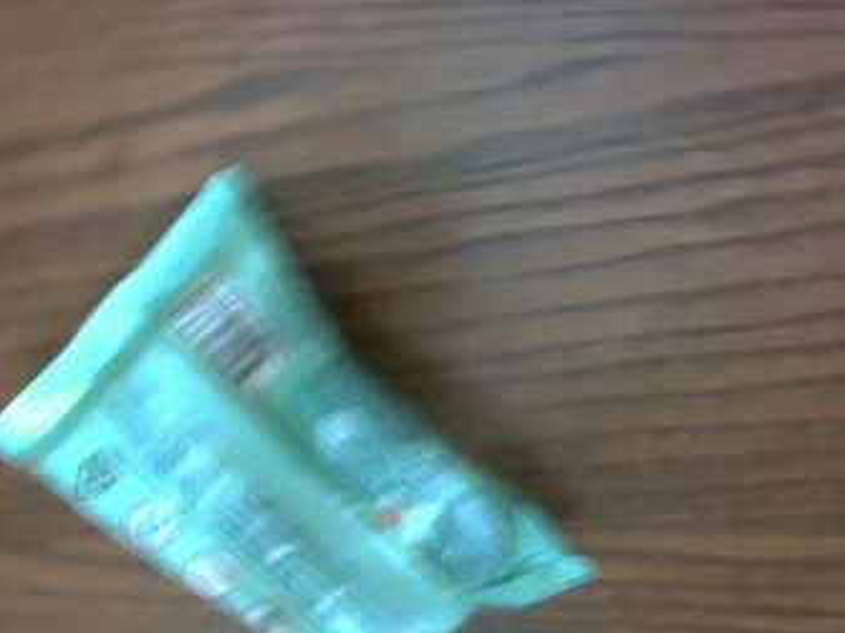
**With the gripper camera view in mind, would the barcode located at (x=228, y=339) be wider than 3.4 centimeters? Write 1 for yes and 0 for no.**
0

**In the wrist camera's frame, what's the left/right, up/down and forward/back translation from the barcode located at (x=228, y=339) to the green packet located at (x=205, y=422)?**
Left 1 centimeter / down 2 centimeters / forward 0 centimeters

